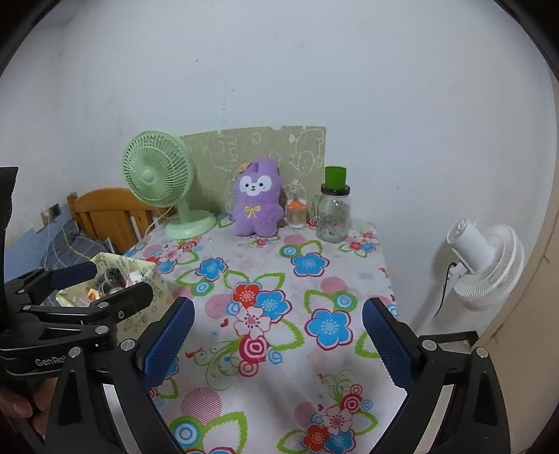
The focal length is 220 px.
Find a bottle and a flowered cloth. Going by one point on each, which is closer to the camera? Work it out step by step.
Bottle: pixel (331, 207), depth ≈ 49.4 cm
Flowered cloth: pixel (278, 366), depth ≈ 26.6 cm
Comparison: 26.6 < 49.4
Closer to the camera: flowered cloth
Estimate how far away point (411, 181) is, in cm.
53.6
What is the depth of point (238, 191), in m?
0.578
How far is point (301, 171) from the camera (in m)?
0.605
